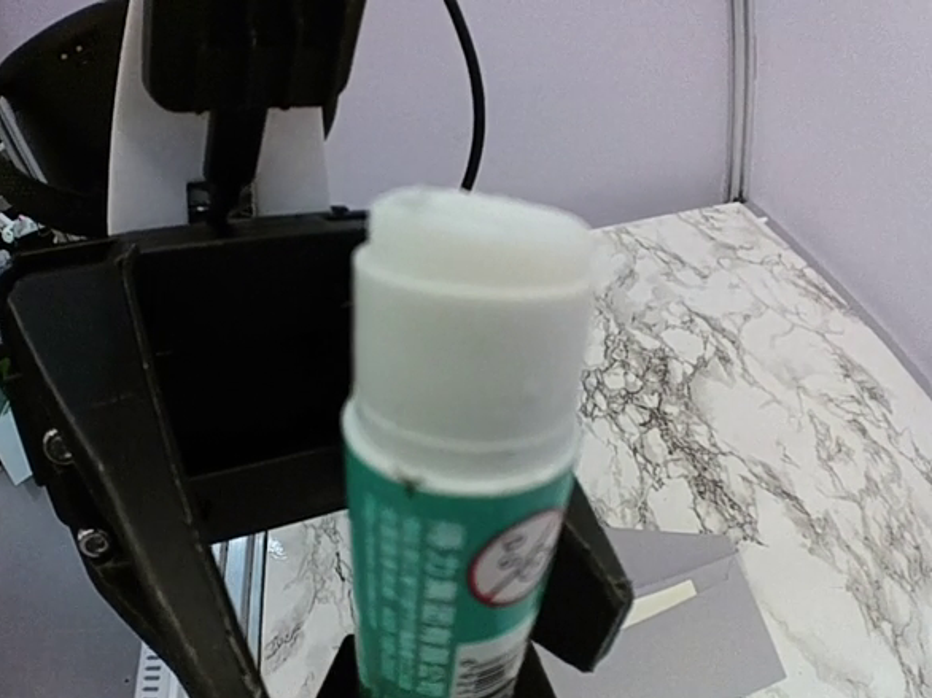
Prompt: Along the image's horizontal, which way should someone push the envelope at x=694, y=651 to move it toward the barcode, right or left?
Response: left

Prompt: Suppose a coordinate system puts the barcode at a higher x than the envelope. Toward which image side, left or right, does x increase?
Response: left

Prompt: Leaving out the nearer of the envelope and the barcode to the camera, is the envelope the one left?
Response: yes

